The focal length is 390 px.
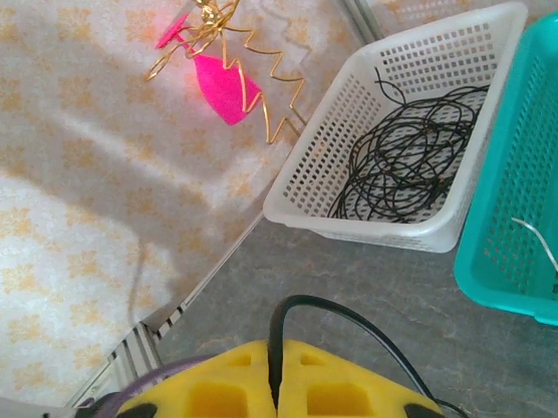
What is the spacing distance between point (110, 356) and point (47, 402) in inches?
5.21

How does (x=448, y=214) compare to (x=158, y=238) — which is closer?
(x=448, y=214)

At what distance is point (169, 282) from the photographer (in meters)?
0.758

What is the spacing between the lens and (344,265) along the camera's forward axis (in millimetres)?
528

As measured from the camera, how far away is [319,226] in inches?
17.60

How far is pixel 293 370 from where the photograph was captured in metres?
0.074

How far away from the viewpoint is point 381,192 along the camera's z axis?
553 mm

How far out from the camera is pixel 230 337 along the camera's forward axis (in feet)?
1.889

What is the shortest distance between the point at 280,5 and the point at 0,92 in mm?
469

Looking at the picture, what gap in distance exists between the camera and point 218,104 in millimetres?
645

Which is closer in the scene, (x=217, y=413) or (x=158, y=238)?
(x=217, y=413)

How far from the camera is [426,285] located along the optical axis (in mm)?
439

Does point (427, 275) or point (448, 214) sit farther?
point (427, 275)

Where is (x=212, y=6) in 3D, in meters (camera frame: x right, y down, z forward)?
(-0.090, -0.273, 0.528)

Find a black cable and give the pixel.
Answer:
[305, 301]

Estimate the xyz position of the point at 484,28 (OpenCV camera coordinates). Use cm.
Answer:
(26.9, -23.6, 51.1)

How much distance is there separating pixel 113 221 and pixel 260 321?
0.314 meters

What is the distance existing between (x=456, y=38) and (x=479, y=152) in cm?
25.3
